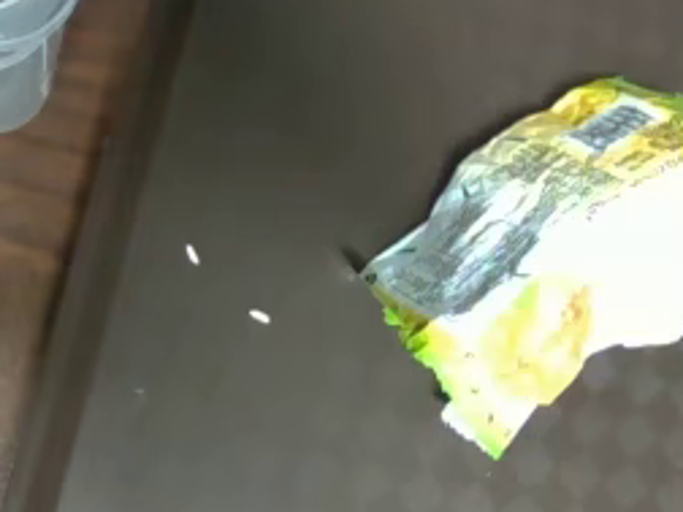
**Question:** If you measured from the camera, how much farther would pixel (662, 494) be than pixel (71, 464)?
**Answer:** approx. 2.1 inches

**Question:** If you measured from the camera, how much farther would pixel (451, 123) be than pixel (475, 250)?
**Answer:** approx. 1.6 inches

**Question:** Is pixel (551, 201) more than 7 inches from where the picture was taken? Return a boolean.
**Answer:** true

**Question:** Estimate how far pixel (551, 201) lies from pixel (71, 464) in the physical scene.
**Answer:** approx. 6.4 inches

